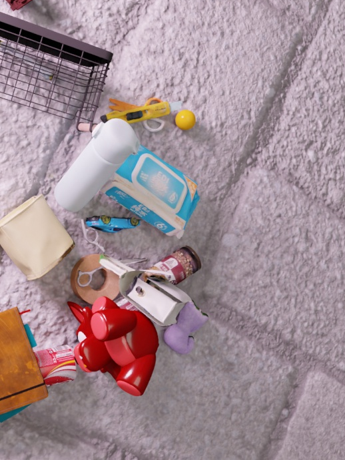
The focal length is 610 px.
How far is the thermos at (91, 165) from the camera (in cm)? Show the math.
Opposite edges: (130, 124), (57, 202)
Real size across the line of sight ≈ 18.2 cm
Apparent size = √((130 − 57)² + (202 − 124)²) = 107 px
Depth = focal length × real size / apparent size = 610 × 18.2 / 107 = 103.8 cm
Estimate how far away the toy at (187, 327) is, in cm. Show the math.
Opposite edges: (200, 310), (171, 348)
Real size across the line of sight ≈ 9.5 cm
Apparent size = √((200 − 171)² + (348 − 310)²) = 48 px
Depth = focal length × real size / apparent size = 610 × 9.5 / 48 = 120.7 cm
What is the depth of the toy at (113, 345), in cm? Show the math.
Opposite edges: (133, 310), (133, 395)
Real size across the line of sight ≈ 14.7 cm
Apparent size = 395 − 310 = 85 px
Depth = focal length × real size / apparent size = 610 × 14.7 / 85 = 105.5 cm
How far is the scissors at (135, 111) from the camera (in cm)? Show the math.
Opposite edges: (109, 98), (166, 115)
Real size across the line of sight ≈ 11.5 cm
Apparent size = √((166 − 109)² + (115 − 98)²) = 59 px
Depth = focal length × real size / apparent size = 610 × 11.5 / 59 = 118.9 cm
